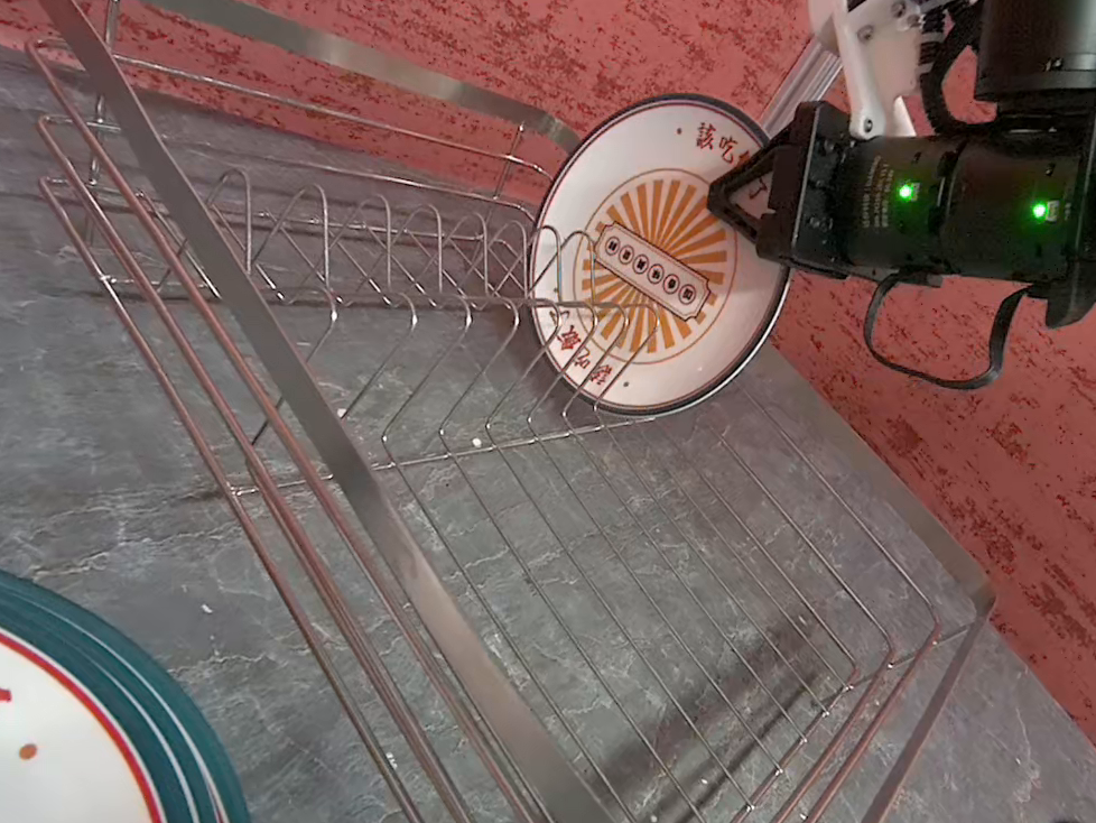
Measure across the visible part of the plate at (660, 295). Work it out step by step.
Actual size ~ 17.5 cm
Edges: (624, 110), (683, 406)
Size in the image = sqrt((683 - 624)**2 + (406 - 110)**2) = 302 px
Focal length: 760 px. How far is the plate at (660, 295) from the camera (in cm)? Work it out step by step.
Depth = focal length * actual size / size in the image = 760 * 17.5 / 302 = 44.0 cm
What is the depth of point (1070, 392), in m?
0.708
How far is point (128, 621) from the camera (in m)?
0.245
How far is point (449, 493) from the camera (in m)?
0.376
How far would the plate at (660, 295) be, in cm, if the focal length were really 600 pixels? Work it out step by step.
Depth = focal length * actual size / size in the image = 600 * 17.5 / 302 = 34.8 cm
